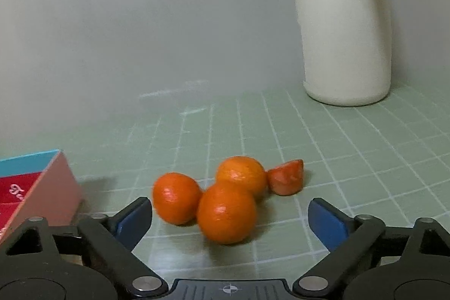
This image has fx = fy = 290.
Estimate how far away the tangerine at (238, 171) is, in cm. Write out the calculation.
Real size ≈ 3.8 cm
Opposite edges: (220, 163), (266, 184)
Apparent size = sqrt((266 - 220)^2 + (184 - 163)^2) = 51 px
Distance = focal length * real size / apparent size = 290 * 3.8 / 51 = 21.6 cm
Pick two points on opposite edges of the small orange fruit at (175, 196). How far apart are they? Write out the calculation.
Real size ≈ 3.8 cm
Opposite edges: (168, 222), (182, 174)
Apparent size = sqrt((182 - 168)^2 + (222 - 174)^2) = 50 px
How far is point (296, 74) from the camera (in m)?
0.450
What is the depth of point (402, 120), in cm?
28.7
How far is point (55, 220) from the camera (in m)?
0.198
